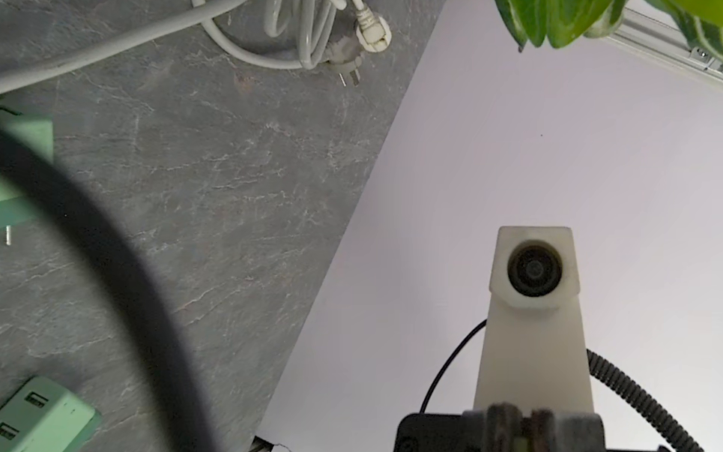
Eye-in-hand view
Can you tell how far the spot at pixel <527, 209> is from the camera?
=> It's 688 mm away.
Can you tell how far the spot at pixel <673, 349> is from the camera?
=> It's 614 mm away.
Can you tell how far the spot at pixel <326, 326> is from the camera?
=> It's 765 mm away.
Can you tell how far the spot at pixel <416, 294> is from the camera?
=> It's 728 mm away.
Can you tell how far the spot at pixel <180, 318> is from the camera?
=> It's 459 mm away.
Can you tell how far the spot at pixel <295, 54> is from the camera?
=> It's 442 mm away.
